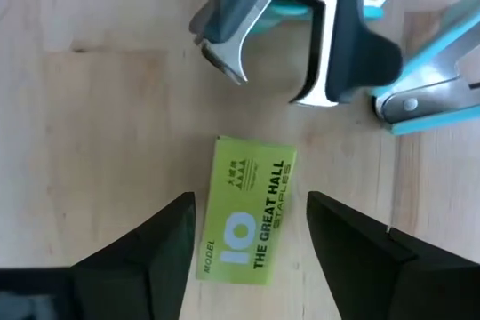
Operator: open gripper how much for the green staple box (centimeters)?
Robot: Around 2.7 centimeters, I'd say.
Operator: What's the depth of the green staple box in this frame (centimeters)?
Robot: Close to 10.2 centimeters.
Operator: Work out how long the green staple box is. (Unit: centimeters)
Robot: 5.2 centimeters end to end.
